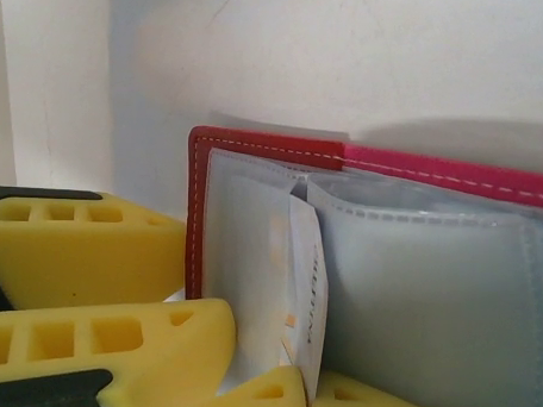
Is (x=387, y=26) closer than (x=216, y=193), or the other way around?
(x=387, y=26)

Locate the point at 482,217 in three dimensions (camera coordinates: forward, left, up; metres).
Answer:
(0.064, -0.030, -0.002)

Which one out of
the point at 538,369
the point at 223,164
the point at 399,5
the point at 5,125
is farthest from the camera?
the point at 5,125

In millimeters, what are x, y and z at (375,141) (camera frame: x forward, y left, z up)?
(87, -19, 12)

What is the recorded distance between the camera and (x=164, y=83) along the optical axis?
167mm

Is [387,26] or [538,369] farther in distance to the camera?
[387,26]

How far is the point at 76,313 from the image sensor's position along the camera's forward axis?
9.9cm

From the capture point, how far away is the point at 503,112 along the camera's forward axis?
6.6 centimetres

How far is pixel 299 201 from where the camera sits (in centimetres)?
9.2

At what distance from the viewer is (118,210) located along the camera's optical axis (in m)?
0.146

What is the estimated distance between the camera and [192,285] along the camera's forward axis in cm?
14.4

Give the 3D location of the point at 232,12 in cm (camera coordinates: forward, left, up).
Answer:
(12.6, 1.0, 5.0)

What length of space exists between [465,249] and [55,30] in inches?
12.39

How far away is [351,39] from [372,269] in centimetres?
4.4

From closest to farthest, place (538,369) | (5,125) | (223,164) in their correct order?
1. (538,369)
2. (223,164)
3. (5,125)

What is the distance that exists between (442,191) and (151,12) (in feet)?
0.453

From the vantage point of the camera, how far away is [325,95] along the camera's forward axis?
0.098 m

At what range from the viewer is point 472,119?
0.229ft

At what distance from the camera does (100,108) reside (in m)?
0.235

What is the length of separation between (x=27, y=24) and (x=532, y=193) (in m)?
0.425

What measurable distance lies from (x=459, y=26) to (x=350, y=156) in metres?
0.030

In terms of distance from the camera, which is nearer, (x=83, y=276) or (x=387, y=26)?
(x=387, y=26)

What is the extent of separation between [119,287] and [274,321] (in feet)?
0.194
